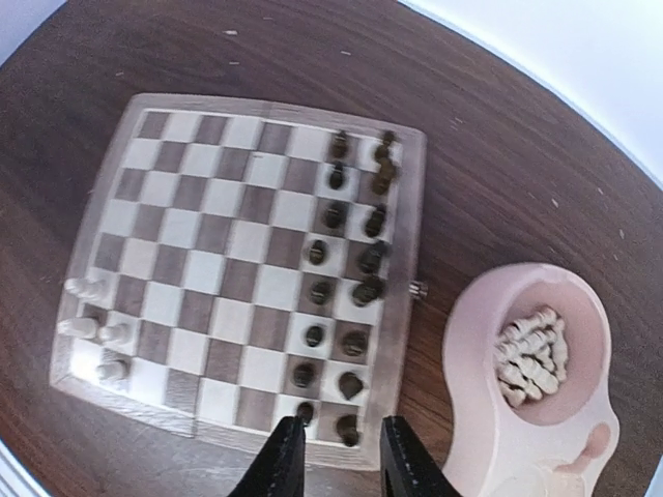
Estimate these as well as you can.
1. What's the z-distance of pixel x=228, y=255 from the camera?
Close to 26 cm.
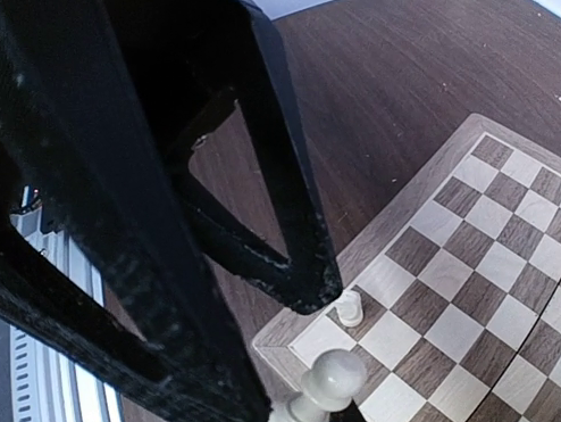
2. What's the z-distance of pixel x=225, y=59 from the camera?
Close to 9 cm.
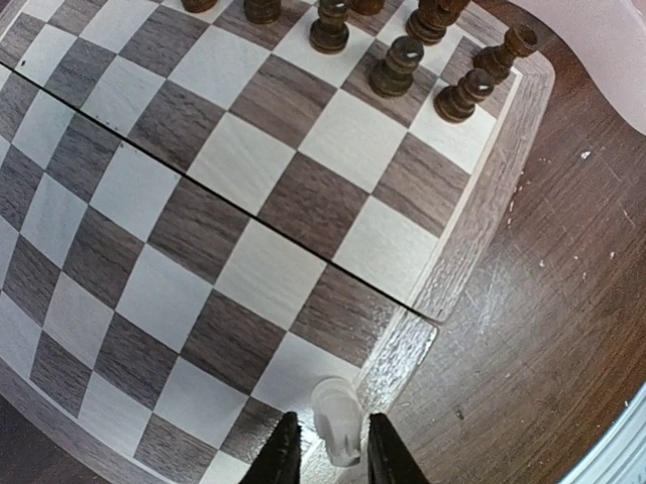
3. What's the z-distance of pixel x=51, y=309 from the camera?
Close to 11 cm.
